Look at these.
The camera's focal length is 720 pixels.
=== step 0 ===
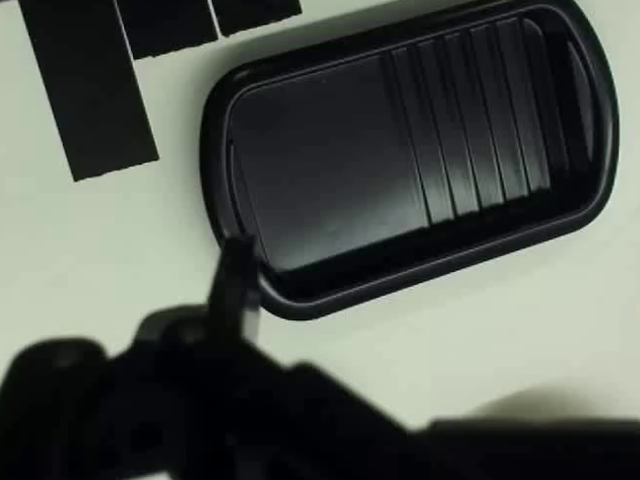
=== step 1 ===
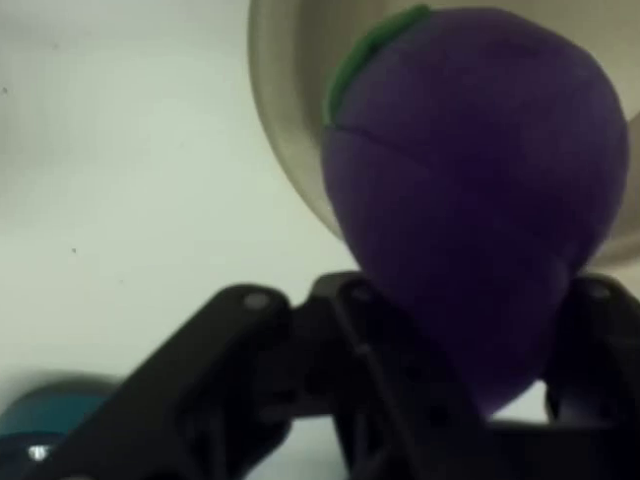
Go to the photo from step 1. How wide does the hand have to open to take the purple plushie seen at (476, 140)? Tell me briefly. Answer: The real width of the purple plushie seen at (476, 140) is roughly 5.9 centimetres.
